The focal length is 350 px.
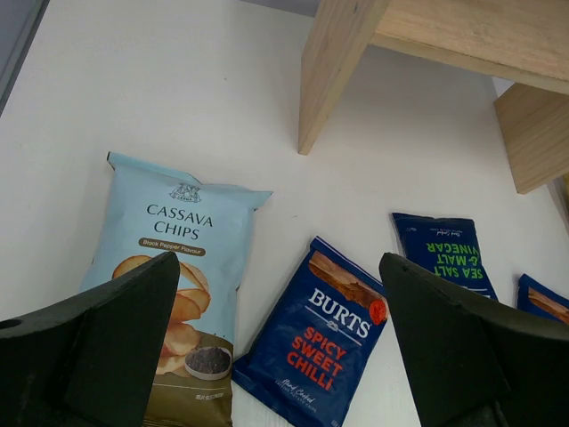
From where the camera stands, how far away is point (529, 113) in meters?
0.574

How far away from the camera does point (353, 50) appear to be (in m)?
0.338

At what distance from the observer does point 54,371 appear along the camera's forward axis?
6.9cm

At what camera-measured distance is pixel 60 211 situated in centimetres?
39.7

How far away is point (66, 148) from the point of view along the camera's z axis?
0.429m

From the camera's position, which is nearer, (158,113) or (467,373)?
(467,373)

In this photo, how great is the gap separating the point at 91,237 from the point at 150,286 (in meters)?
0.327

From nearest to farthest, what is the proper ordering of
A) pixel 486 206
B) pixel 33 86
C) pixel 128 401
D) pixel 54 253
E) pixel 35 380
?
pixel 35 380 < pixel 128 401 < pixel 54 253 < pixel 33 86 < pixel 486 206

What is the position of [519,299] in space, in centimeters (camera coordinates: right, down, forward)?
(33.3, 12.2, 48.4)

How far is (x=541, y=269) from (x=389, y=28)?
1.452 feet

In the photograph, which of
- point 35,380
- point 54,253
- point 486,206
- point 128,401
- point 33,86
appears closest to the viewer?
point 35,380

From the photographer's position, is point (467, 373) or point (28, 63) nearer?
point (467, 373)

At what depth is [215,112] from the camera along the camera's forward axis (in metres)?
0.501

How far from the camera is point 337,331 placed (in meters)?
0.392

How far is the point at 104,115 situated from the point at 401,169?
43.2 cm

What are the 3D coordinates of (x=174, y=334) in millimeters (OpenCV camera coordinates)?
(-97, 107, 307)

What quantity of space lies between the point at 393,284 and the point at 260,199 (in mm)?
279

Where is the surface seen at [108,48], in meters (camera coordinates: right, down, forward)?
(-0.256, -0.240, 0.502)

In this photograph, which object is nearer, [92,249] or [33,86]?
[92,249]

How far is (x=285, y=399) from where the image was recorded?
0.351m

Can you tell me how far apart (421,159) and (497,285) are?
219 mm

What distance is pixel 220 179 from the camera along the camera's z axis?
46.1 cm

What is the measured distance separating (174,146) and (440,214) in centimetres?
39.8
